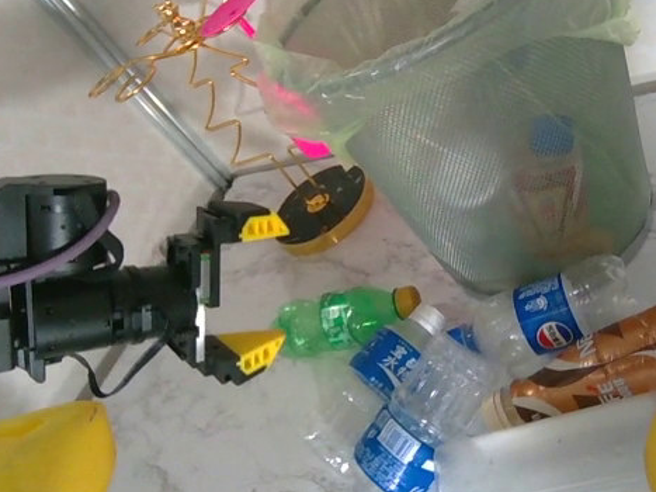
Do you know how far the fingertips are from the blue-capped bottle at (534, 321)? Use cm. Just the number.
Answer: 36.0
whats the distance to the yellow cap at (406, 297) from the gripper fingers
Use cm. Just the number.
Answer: 43.8
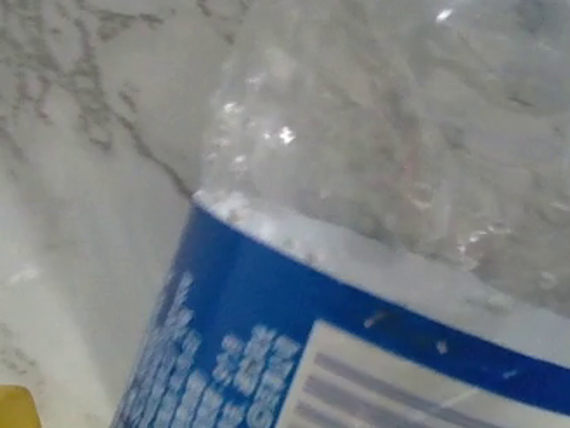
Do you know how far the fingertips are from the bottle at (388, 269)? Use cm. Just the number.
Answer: 4.1
